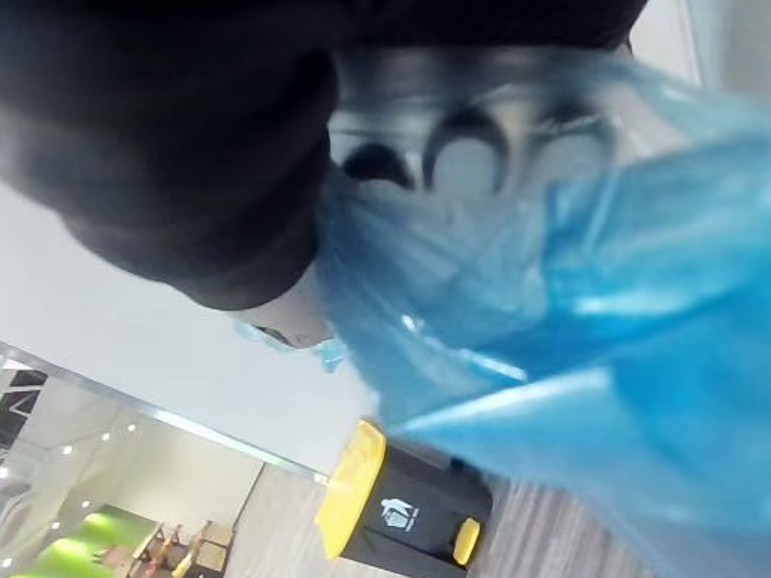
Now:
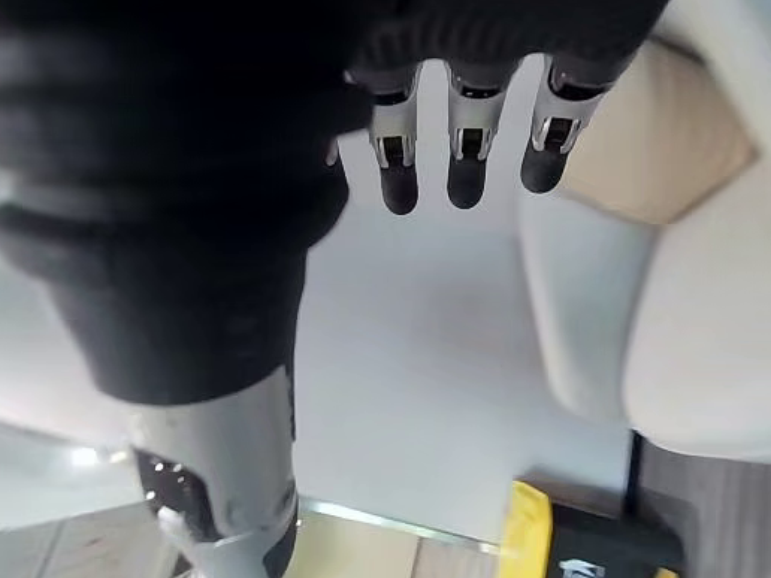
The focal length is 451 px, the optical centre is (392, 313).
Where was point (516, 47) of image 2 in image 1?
on the gripper
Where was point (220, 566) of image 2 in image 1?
moved
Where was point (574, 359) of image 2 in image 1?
hidden
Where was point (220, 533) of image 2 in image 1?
moved
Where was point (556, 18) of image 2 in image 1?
on the gripper
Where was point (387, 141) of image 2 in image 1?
moved
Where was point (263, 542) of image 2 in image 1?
moved
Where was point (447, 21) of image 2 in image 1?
on the gripper
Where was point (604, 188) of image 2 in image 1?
hidden
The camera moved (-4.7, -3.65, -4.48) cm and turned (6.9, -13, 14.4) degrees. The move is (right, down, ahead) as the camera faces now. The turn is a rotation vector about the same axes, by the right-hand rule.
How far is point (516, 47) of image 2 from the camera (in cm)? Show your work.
Same point in image 1: it moves with the camera, so can't triangulate
Estimated depth ≈ 6.6 cm
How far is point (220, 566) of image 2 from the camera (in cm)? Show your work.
Same point in image 1: it moved, so can't triangulate
Estimated depth ≈ 7.2 cm
